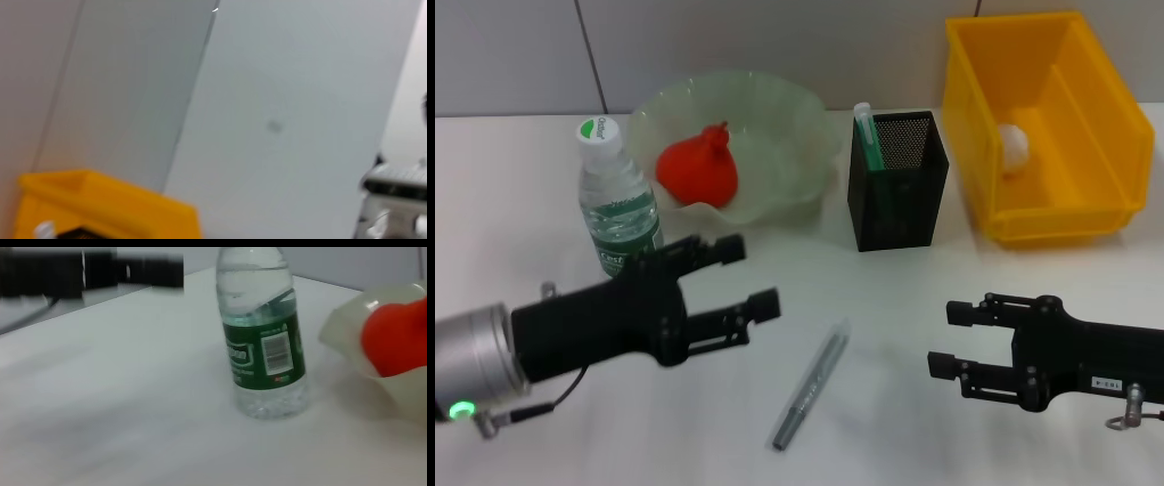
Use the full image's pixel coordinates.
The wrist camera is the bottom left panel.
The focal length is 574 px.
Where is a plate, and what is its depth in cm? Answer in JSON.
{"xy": [347, 331], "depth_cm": 47.9}
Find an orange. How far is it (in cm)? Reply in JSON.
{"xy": [419, 337], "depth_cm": 43.1}
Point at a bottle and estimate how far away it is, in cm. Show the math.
Pixel: (262, 321)
Edges: (220, 312), (295, 297)
Apparent span = √((295 − 220)² + (312 − 297)²) = 76 px
True span ≈ 5.7 cm
Depth = focal length × true span ÷ apparent span = 574 × 5.7 ÷ 76 = 43.1 cm
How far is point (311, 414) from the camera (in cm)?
45.3
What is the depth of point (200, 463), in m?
0.418
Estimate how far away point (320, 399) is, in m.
0.472
